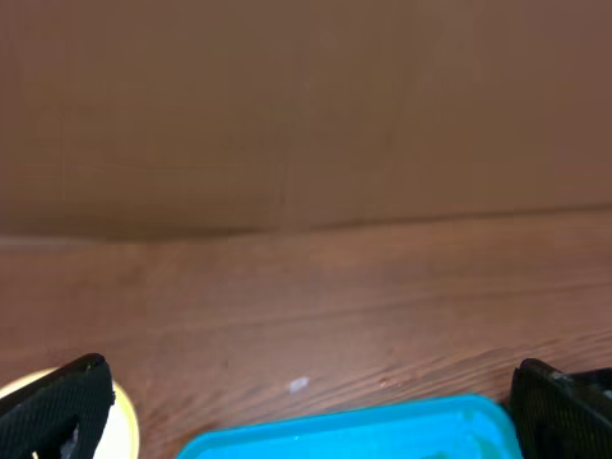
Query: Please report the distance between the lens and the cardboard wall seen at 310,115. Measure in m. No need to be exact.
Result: About 0.52m
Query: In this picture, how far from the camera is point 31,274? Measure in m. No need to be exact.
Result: About 0.58m
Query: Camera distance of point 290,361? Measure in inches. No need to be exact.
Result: About 21in
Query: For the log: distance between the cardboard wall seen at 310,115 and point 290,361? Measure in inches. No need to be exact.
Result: About 13in
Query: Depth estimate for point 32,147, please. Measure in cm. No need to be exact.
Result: About 49cm
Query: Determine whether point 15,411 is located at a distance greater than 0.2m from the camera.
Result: No
